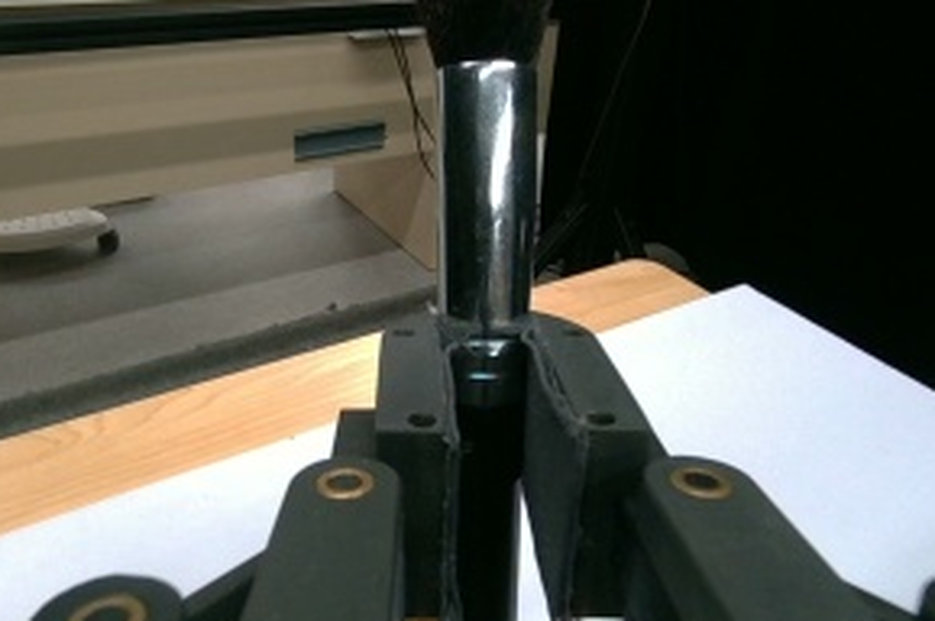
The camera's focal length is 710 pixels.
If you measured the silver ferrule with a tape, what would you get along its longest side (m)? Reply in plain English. Maybe 0.03 metres.
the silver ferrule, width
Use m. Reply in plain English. That'd be about 0.01 metres.
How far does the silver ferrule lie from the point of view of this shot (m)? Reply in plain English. Roughly 0.08 metres from the viewpoint.
